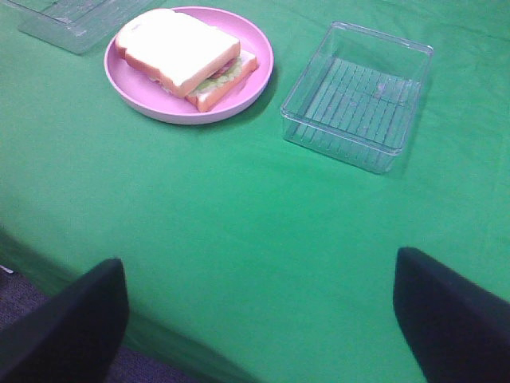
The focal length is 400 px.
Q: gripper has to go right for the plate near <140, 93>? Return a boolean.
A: False
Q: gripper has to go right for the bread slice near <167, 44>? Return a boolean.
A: False
